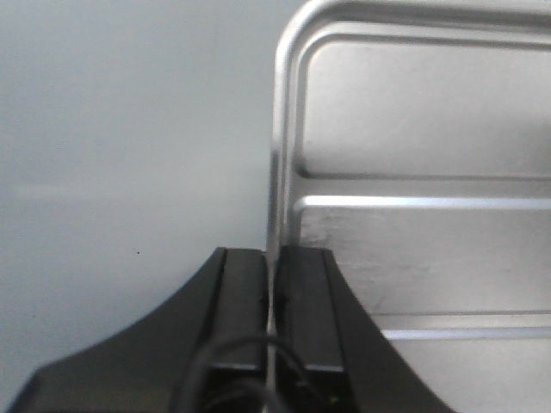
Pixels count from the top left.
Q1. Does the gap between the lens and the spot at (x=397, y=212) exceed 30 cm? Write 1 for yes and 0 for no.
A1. 0

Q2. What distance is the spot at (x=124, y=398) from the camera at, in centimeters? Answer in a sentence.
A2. The spot at (x=124, y=398) is at a depth of 6 cm.

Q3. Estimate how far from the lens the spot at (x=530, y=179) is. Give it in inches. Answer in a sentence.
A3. The estimated depth of the spot at (x=530, y=179) from the camera is 5 in.

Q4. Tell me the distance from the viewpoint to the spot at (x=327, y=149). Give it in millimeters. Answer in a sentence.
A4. Looking through the camera, the spot at (x=327, y=149) is about 124 mm away.

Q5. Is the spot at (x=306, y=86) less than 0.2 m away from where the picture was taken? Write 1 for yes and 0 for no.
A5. 1

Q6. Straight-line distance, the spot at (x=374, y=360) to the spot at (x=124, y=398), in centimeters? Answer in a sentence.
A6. Measured point to point, the spot at (x=374, y=360) and the spot at (x=124, y=398) are 4 cm apart.

